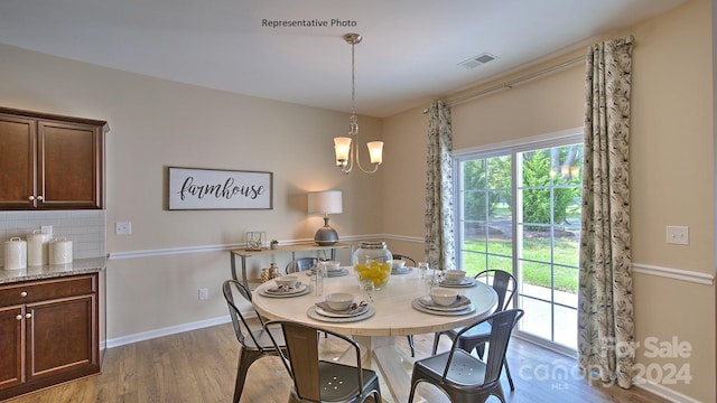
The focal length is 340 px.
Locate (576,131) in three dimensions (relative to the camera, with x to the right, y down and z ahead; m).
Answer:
(1.85, -0.59, 2.91)

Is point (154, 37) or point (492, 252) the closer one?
point (154, 37)

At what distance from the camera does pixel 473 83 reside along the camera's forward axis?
3.75m

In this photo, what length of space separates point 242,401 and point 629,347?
2.83 metres

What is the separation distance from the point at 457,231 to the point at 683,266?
2082mm

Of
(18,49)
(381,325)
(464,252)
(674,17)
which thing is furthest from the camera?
(464,252)

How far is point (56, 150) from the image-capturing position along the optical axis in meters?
2.79

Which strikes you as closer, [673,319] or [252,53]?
[673,319]

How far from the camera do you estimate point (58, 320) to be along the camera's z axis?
8.61ft

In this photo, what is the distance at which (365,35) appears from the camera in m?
2.68

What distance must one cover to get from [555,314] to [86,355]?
4.01 meters

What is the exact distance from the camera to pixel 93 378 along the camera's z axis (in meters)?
2.71

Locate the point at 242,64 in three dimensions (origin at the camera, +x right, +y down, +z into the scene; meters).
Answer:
(-1.09, -1.29, 3.22)

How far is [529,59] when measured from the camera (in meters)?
3.15

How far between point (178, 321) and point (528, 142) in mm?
4053

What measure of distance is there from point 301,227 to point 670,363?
12.1ft

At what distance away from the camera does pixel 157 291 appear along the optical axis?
3578 millimetres

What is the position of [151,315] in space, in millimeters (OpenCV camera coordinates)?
(-2135, 1175, 3541)

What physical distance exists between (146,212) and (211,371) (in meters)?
1.75

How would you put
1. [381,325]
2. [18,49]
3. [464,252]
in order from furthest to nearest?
1. [464,252]
2. [18,49]
3. [381,325]

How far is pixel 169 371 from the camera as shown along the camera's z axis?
2.85 metres

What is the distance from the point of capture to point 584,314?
275 cm

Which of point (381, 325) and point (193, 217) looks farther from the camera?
point (193, 217)
